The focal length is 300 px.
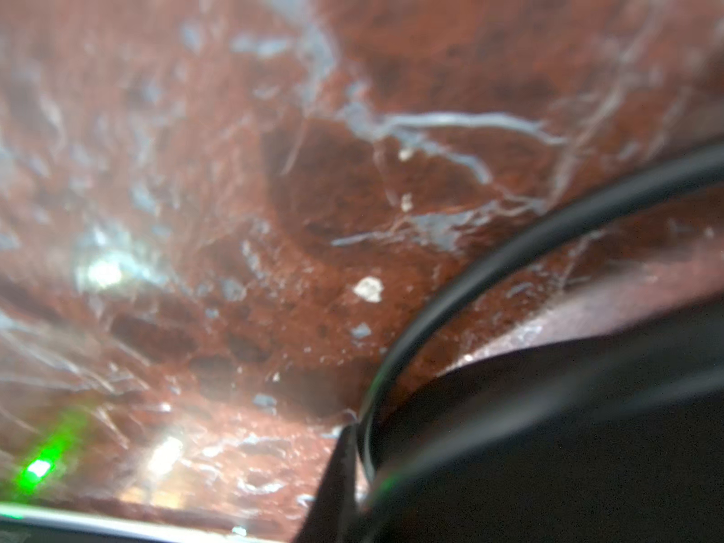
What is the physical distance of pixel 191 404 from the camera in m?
0.090

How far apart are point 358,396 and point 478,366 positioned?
0.033 metres

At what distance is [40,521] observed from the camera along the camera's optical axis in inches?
5.33

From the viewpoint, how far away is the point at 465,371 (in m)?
0.077

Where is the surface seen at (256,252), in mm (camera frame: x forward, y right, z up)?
(62, -21, 4)

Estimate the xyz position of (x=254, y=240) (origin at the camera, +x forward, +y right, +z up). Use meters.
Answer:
(0.061, -0.021, 0.006)

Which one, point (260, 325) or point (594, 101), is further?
point (260, 325)

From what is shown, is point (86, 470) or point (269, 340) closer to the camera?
point (269, 340)

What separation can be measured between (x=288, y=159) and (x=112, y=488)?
145mm

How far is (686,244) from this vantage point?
0.058 metres

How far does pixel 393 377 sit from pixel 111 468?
111 mm

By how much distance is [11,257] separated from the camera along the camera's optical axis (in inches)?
2.55

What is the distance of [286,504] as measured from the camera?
0.126 meters

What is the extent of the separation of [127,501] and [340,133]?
16.2cm

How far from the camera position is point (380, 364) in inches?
3.11

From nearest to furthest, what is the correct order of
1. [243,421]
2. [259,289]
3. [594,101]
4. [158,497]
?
[594,101]
[259,289]
[243,421]
[158,497]

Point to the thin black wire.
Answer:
[550,222]

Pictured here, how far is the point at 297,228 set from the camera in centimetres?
5.9
